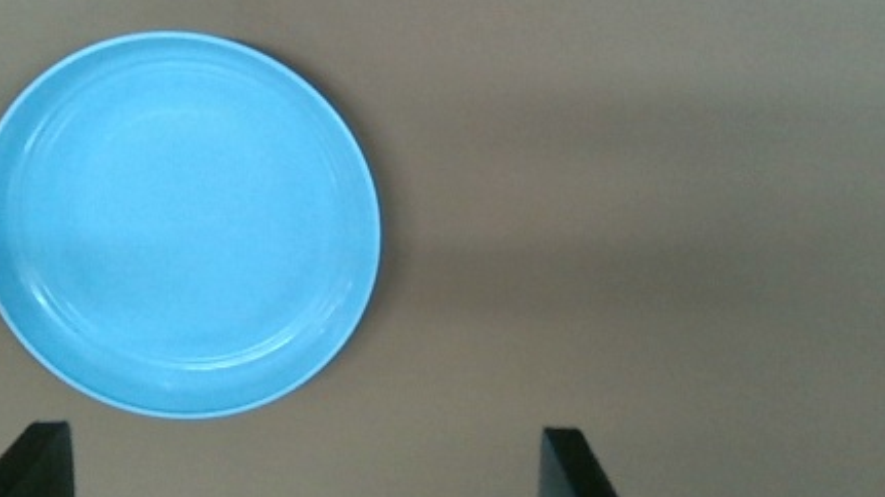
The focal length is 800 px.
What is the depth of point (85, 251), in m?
0.41
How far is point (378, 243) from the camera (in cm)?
40.0
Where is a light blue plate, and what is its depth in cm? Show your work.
Position in the image: (177, 206)
Edge pixels: (177, 33), (177, 415)
Apparent size = 415 - 33 = 382 px
Actual size ~ 19.9 cm
Depth = focal length * actual size / apparent size = 800 * 19.9 / 382 = 41.7 cm
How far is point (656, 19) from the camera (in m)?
0.39
